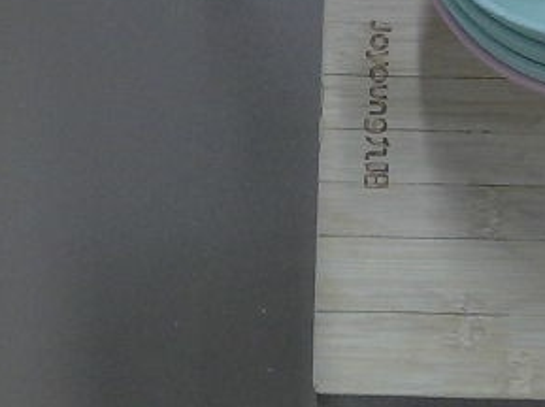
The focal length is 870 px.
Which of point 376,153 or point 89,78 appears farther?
point 89,78

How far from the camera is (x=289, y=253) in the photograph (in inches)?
14.69

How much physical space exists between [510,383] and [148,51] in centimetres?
20.9

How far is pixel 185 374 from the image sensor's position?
377 mm

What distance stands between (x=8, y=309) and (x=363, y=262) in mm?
153

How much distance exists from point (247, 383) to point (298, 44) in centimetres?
14.6

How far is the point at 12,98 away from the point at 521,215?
0.225 metres

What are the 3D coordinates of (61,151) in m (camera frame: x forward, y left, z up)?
(0.394, 0.090, 0.022)

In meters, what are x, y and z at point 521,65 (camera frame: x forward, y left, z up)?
(0.279, -0.082, 0.046)

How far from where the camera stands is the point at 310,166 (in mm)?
374

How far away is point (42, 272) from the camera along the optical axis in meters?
0.391

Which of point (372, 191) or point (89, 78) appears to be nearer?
point (372, 191)

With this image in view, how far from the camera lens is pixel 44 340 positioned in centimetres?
38.8

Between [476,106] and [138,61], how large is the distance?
148mm

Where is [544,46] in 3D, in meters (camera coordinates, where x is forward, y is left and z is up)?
(0.259, -0.083, 0.049)

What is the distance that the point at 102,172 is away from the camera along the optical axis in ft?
1.279

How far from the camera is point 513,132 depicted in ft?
1.149

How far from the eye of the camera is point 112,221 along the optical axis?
38.7 centimetres

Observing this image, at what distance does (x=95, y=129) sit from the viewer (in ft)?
1.285

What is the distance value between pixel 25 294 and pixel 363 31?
0.182 m
